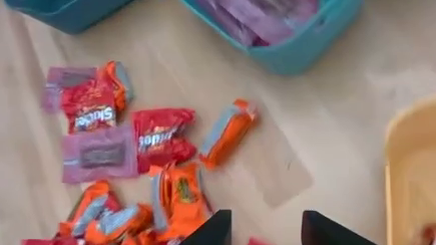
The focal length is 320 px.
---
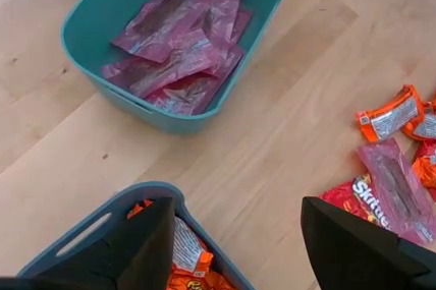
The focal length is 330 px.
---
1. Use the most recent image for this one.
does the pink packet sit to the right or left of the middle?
Right.
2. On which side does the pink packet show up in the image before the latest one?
Left.
